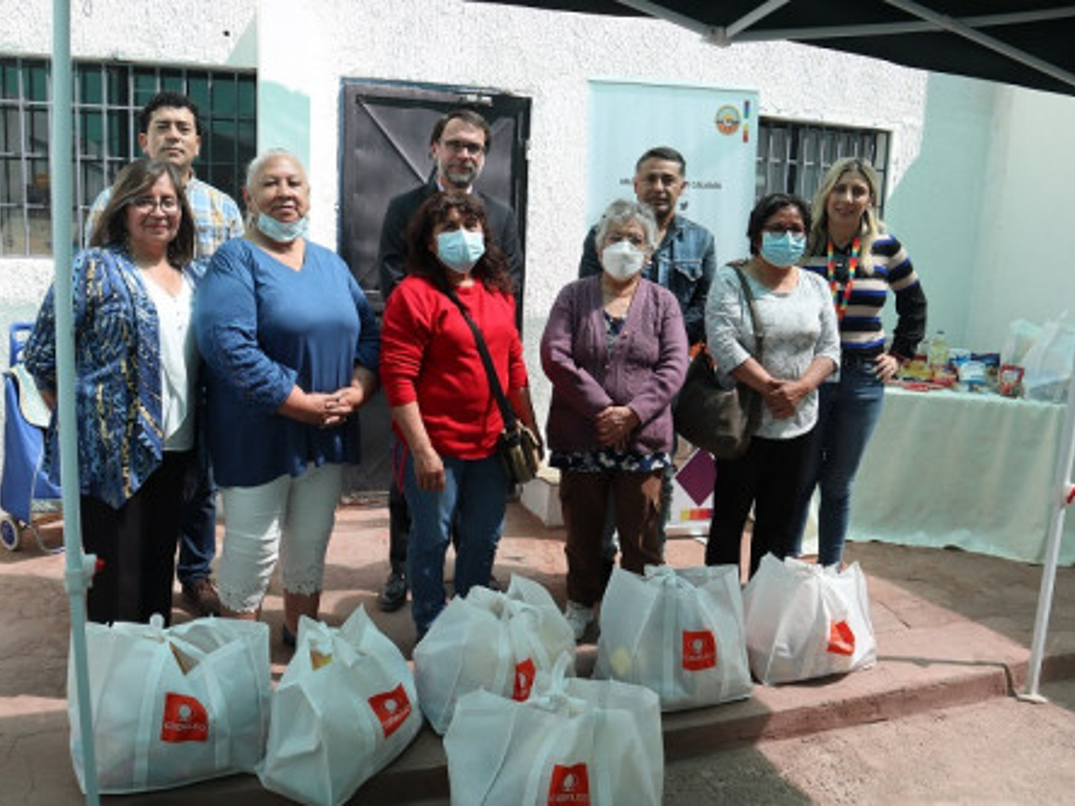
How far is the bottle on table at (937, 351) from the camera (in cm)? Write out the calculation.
Opposite edges: (938, 329), (937, 378)
Real size ≈ 31.7 cm
Apparent size = √((938 − 937)² + (378 − 329)²) = 49 px
Focal length ≈ 870 px
Depth = focal length × real size ÷ apparent size = 870 × 31.7 ÷ 49 = 562.8 cm
